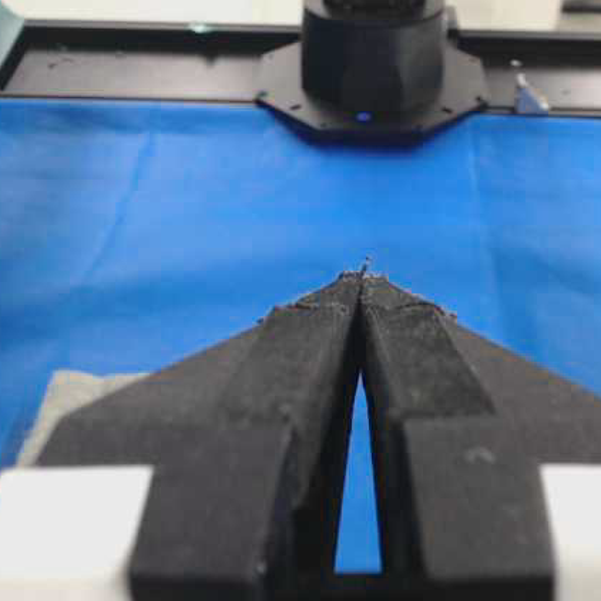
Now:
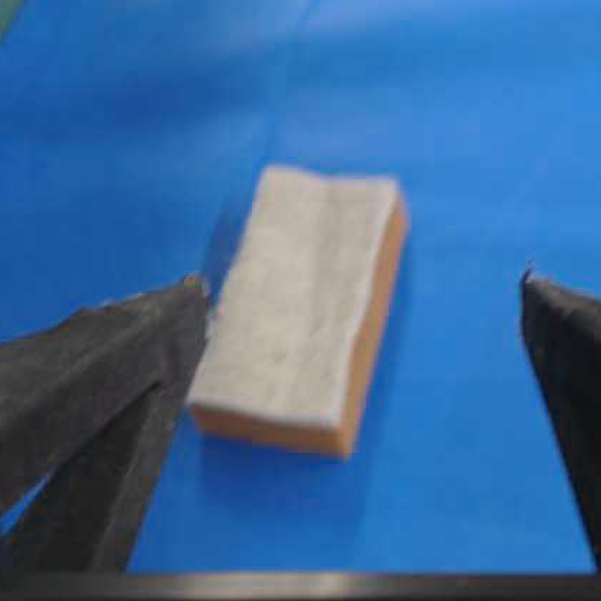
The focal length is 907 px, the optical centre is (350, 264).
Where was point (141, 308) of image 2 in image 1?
on the gripper
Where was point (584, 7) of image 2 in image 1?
[293, 266]
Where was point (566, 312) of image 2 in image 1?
on the gripper
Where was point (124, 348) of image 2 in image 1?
on the gripper
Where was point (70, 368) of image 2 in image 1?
on the gripper
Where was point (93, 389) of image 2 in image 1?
on the gripper
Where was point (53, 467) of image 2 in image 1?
on the gripper
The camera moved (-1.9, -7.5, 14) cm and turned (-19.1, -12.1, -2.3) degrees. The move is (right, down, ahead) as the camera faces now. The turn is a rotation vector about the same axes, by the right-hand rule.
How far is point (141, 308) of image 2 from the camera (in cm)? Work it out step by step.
In image 1: it moves with the camera, so can't triangulate
Estimated depth ≈ 14.0 cm
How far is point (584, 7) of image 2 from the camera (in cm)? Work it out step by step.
In image 1: (293, 266)
Lens distortion: small
With the camera's turn undone = (293, 266) rotated by (19.1, 12.1, 2.3) degrees = (496, -49)
Disparity in x = 496 - 584 = -88 px
Pixels from centre = 496 - 350 = 146 px
Depth = (focal length * move right - pixels from centre * move ahead) / disparity = (907 * (-1.9) - 146 * 14) / (-88) = (-1723.3 - 2044) / (-88) = -3767.3 / (-88) = 42.8 cm
